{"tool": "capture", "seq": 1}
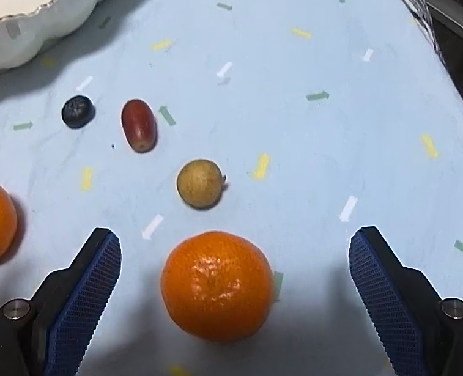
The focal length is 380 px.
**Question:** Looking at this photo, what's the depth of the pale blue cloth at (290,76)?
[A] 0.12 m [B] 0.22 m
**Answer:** [B] 0.22 m

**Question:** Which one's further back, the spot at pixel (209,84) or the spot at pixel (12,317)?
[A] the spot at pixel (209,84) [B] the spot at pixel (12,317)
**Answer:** [A] the spot at pixel (209,84)

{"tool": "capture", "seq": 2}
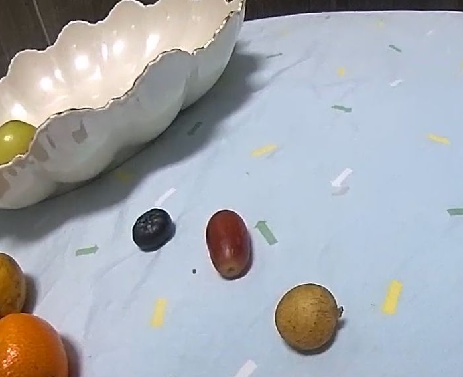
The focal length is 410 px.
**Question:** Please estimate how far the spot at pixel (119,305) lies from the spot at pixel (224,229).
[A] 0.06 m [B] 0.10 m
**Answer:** [A] 0.06 m

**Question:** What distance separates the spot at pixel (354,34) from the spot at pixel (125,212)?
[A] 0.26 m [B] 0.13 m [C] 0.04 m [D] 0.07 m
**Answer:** [A] 0.26 m

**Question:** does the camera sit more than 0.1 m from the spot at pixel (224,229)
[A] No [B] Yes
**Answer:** [B] Yes

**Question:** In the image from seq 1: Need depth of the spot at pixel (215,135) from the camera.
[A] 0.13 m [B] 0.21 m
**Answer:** [B] 0.21 m

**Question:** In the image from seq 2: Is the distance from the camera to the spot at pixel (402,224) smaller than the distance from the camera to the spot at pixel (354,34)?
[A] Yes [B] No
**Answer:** [A] Yes

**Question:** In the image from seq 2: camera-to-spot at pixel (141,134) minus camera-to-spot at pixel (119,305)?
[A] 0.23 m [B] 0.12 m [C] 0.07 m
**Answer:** [C] 0.07 m

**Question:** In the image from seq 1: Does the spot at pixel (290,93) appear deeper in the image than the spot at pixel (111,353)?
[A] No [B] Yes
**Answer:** [B] Yes

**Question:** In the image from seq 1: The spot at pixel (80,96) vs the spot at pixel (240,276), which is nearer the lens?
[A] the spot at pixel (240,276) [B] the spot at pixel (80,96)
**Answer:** [A] the spot at pixel (240,276)

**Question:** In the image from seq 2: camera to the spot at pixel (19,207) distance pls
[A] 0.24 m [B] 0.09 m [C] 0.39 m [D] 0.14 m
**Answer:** [A] 0.24 m

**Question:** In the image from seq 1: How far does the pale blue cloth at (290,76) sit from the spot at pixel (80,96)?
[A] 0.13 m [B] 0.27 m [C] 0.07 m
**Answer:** [A] 0.13 m

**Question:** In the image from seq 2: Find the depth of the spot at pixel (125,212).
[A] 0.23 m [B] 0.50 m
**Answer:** [A] 0.23 m

